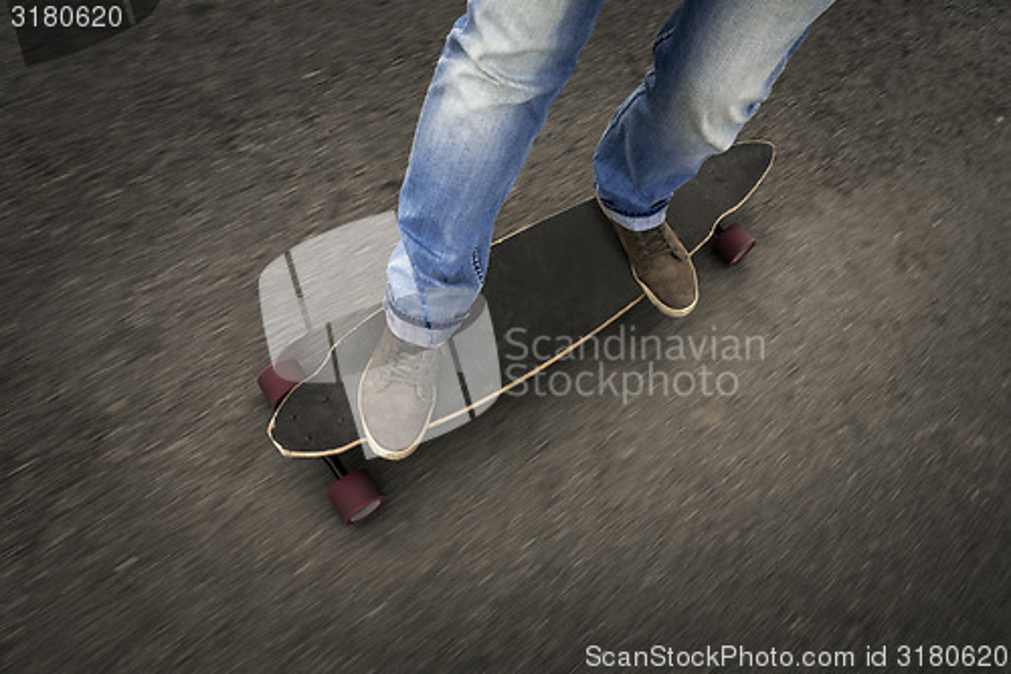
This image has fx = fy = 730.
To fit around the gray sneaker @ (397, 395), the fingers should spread 10.8cm.
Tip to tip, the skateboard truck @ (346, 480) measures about 26.4cm.
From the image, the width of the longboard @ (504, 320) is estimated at 21.9cm.
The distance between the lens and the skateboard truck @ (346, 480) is 107.3cm.
